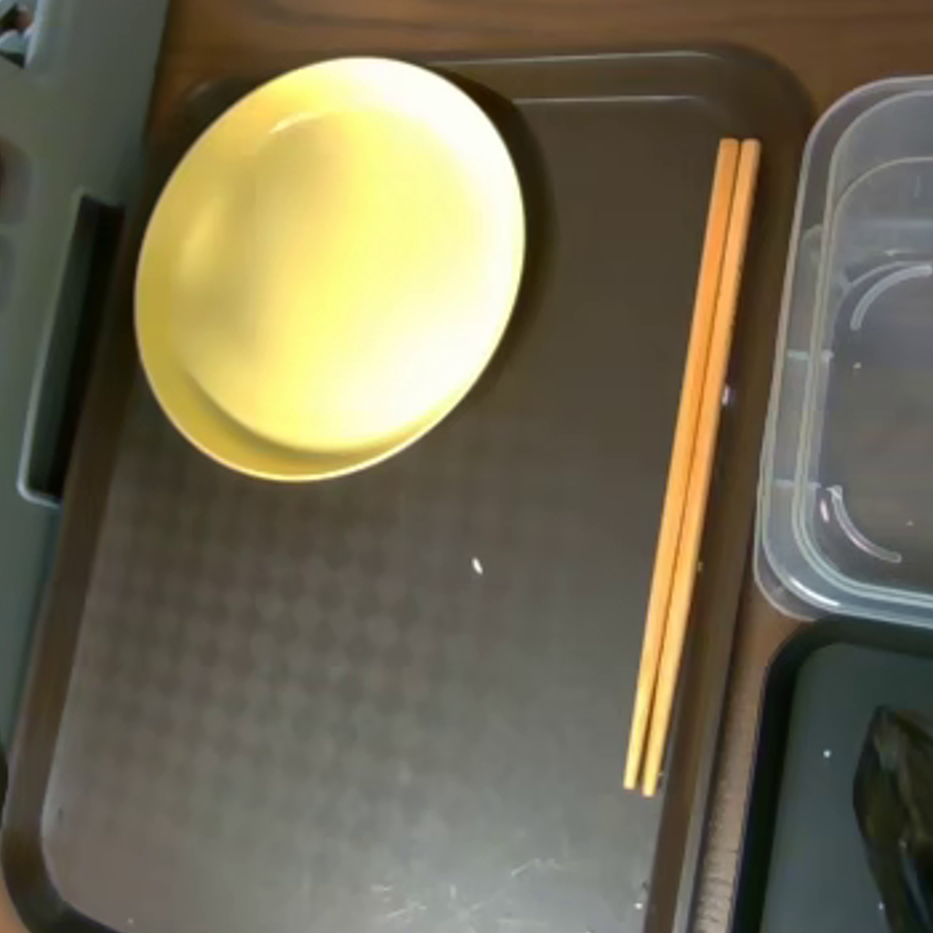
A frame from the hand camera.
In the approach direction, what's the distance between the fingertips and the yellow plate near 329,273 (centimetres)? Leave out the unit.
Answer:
30.9
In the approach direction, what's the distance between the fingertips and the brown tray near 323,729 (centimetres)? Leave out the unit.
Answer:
20.1
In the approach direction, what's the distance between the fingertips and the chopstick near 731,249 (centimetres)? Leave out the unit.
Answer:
24.7
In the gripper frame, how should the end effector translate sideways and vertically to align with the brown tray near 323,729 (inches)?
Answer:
left: 1.6 and down: 6.8
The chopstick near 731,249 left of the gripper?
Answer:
No.
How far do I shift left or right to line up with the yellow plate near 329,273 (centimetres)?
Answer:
left: 4.2
